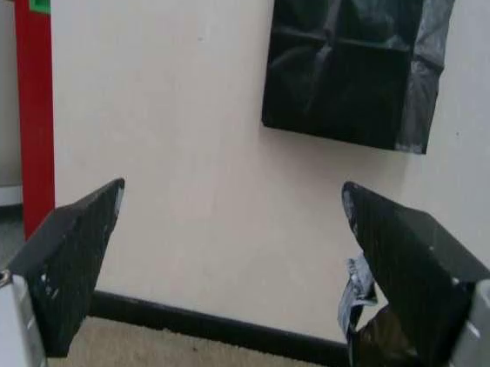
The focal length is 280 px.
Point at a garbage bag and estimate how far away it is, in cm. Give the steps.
Location: (357, 44)
Edge pixels: (270, 42), (443, 67)
Size in pixels = sqrt((443 - 270)**2 + (67 - 42)**2) = 175 px
Physical size ~ 28.2 cm
Depth = focal length * physical size / size in pixels = 280 * 28.2 / 175 = 45.1 cm
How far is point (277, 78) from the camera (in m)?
0.50
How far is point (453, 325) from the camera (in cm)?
7.2
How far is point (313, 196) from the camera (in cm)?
57.5
